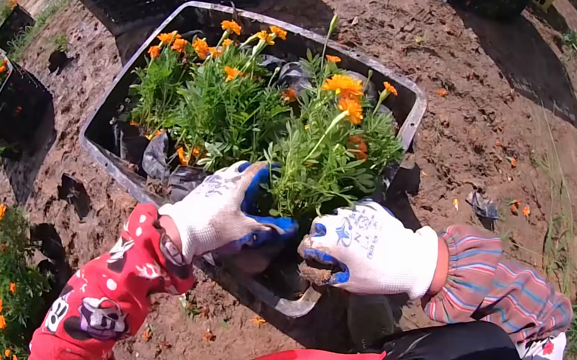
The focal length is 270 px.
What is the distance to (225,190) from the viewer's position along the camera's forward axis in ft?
0.802

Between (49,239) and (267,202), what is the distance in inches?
30.87

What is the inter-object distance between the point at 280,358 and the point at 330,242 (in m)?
0.234

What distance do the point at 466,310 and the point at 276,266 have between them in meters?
0.219

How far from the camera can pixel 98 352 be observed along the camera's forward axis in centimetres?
16.8

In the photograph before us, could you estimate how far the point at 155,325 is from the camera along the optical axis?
0.544 meters

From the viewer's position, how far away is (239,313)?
538mm

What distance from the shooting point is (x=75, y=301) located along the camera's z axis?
0.162 meters

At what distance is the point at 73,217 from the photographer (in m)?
0.634

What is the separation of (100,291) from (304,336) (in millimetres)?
454

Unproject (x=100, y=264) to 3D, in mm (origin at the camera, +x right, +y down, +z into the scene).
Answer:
(-166, 70, 191)

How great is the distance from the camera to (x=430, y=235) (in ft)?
0.737

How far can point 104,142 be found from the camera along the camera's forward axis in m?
0.421

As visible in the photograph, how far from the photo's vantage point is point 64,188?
591mm

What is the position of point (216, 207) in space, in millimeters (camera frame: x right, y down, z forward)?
(-62, 23, 229)

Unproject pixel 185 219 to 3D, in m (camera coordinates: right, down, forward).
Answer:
(-0.085, 0.031, 0.213)

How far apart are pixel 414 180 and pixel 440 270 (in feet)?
1.328

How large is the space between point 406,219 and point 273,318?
359 mm
